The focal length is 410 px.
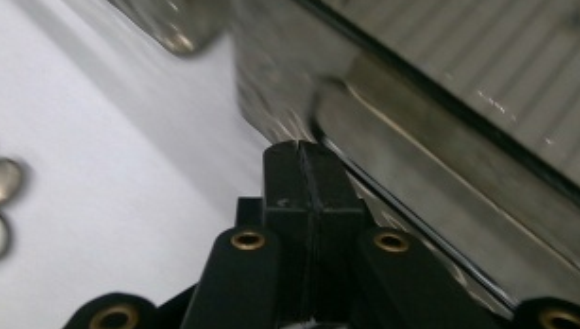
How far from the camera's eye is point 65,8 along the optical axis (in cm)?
16.4

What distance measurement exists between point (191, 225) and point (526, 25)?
155mm

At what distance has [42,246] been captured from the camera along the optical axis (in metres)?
0.13

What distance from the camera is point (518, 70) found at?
165mm

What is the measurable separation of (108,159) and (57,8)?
0.08 metres

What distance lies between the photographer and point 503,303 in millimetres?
95

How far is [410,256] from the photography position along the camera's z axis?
2.68 inches

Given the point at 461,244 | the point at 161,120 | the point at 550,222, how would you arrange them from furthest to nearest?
the point at 161,120, the point at 461,244, the point at 550,222

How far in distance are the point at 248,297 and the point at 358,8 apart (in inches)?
5.68

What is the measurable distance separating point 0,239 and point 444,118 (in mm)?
137

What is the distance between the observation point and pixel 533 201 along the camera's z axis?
0.07 metres

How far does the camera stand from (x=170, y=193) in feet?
0.46

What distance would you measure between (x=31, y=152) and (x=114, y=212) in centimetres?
4.1

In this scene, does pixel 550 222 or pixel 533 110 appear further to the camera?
pixel 533 110

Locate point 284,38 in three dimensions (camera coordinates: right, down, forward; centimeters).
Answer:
(-0.1, -2.8, 9.1)

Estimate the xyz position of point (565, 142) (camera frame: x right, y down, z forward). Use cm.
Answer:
(9.8, -0.8, 15.5)

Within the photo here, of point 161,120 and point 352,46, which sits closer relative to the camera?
point 352,46

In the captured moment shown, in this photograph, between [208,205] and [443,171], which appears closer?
[443,171]

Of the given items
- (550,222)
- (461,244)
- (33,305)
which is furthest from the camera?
(33,305)

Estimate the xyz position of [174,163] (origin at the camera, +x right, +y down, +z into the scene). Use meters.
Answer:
(-0.041, 0.000, 0.143)

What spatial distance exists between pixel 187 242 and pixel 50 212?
0.161 ft

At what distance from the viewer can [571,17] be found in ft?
0.57

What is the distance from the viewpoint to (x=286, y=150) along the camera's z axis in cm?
9.8
